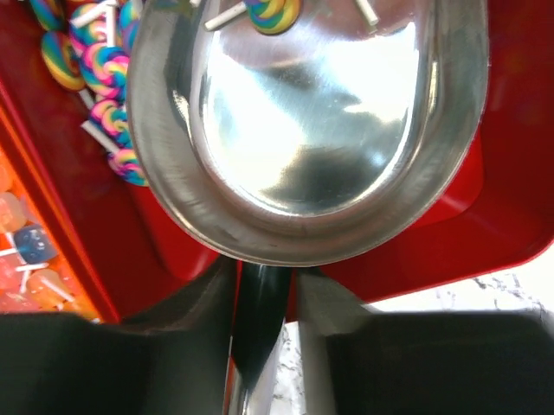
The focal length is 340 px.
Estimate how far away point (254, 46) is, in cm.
11.2
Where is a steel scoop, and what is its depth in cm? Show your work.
Position in the image: (303, 130)
Opposite edges: (131, 133), (473, 133)
Size in pixels = 473 − 131 = 342 px
Physical size ≈ 11.0 cm
Distance from the camera = focal length × physical size / size in pixels = 340 × 11.0 / 342 = 10.9 cm
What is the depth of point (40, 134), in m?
0.13
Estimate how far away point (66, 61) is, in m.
0.14
